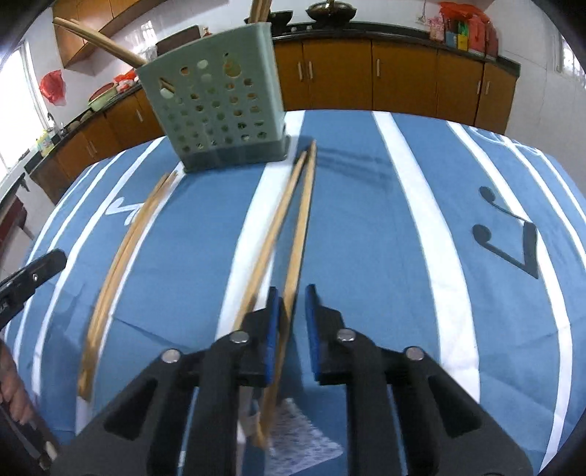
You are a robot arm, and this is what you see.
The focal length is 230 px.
What's the distance to pixel column 215, row 81 from the camera position? Answer: 0.155 meters
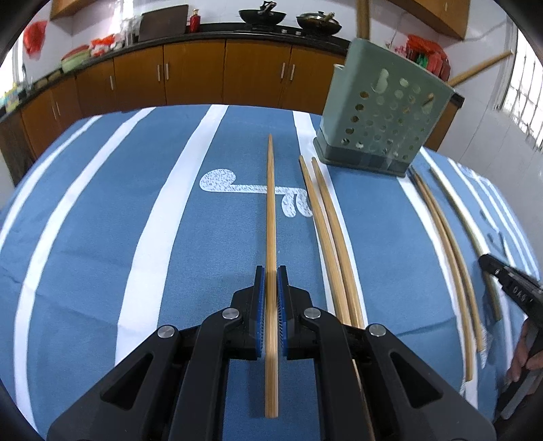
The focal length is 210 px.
What's the distance to pixel column 366, row 246 from the camera position? Answer: 0.159 meters
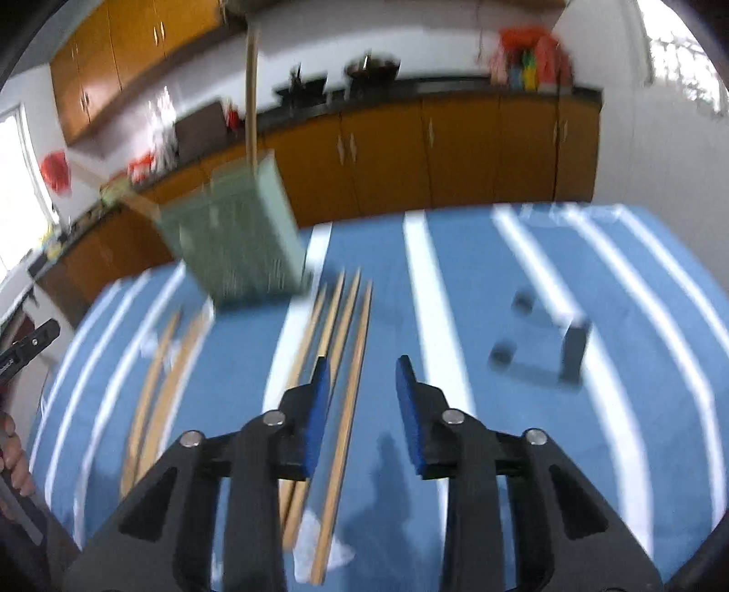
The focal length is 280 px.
What's the distance to pixel column 563, row 233 from the camera position? Answer: 0.307 meters
